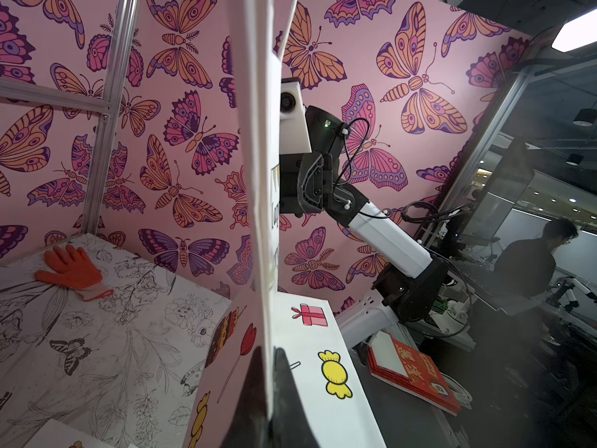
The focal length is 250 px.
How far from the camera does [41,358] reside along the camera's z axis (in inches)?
16.73

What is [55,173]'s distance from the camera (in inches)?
24.31

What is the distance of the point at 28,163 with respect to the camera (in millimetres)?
539

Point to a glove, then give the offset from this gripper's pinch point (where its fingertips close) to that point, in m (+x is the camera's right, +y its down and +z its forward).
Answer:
(72,271), offset (-0.586, 0.069, 0.507)

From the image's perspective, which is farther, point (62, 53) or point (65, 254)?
point (65, 254)

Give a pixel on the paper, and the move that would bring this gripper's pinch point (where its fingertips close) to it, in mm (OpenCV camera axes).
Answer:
(270, 357), offset (1, -8, -13)

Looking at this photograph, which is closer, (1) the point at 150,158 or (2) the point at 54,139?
(2) the point at 54,139

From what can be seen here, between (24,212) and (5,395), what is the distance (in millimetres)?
427

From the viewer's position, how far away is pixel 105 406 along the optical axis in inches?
16.37

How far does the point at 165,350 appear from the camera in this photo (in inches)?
21.89

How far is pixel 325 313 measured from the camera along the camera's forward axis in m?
0.197

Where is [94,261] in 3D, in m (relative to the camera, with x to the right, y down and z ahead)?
(-0.600, 0.103, 0.680)

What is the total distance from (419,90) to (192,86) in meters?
0.611

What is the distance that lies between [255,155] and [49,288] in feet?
2.568

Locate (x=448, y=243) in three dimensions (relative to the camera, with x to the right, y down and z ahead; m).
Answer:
(0.344, 0.043, 0.628)

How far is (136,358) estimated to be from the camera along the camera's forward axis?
0.510 m

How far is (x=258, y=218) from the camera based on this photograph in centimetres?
6.0

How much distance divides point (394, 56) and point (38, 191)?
3.209ft

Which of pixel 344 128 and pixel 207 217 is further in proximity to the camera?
pixel 207 217
